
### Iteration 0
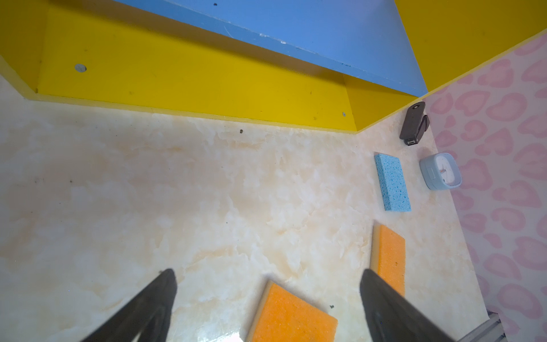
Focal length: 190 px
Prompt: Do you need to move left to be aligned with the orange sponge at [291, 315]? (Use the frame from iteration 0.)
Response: Nope.


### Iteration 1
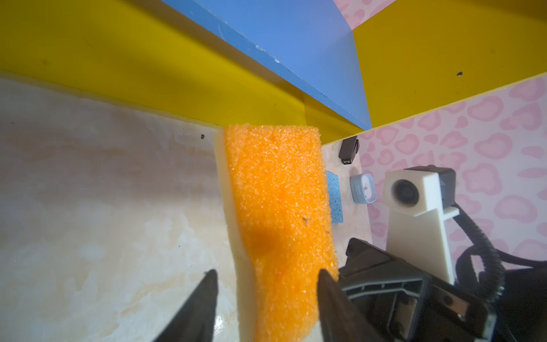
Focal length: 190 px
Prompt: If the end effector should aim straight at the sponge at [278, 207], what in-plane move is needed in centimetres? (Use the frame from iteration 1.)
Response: The offset is 0.8 cm to the right and 1.9 cm up.

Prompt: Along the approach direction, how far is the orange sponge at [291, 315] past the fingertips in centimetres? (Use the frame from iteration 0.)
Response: Looks like 7.6 cm.

